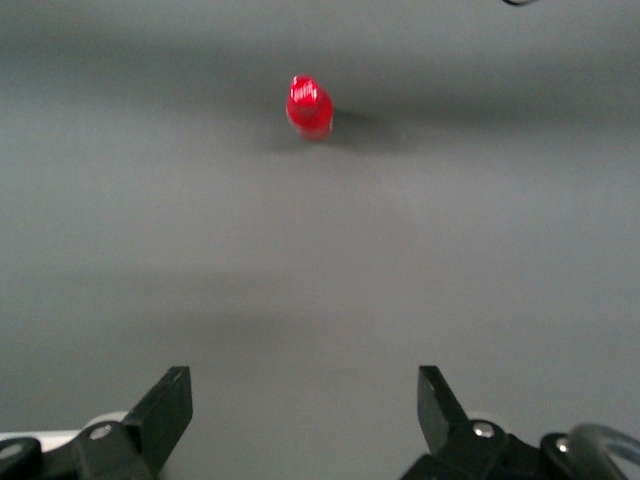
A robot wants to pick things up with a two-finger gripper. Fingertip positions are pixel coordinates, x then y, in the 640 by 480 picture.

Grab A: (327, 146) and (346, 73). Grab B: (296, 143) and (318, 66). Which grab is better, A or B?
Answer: B

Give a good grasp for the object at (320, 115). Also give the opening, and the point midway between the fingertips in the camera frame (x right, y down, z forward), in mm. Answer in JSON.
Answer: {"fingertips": [[302, 142], [316, 67]], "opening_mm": 85, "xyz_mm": [-18, -155, 440]}

